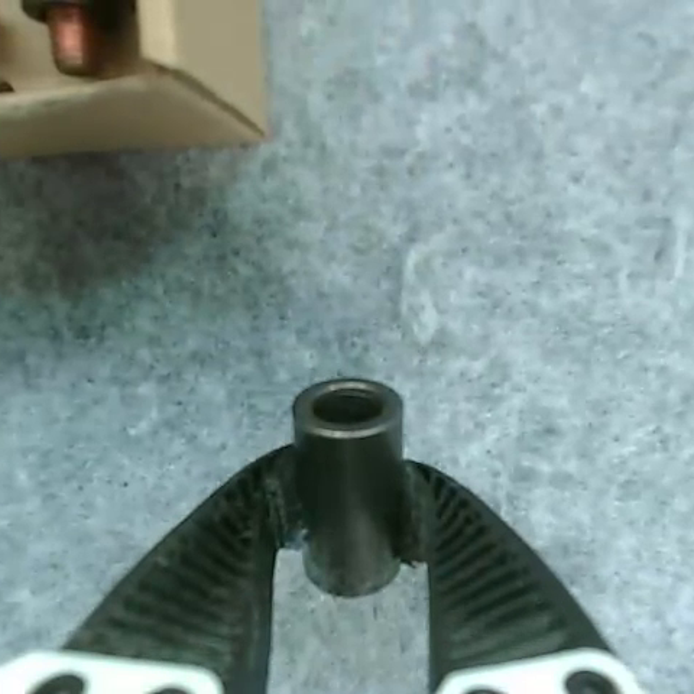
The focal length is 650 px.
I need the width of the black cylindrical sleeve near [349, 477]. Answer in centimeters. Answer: 2.0cm
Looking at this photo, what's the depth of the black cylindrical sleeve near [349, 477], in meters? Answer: 0.108m
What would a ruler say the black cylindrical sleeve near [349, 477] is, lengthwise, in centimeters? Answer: 4.0cm
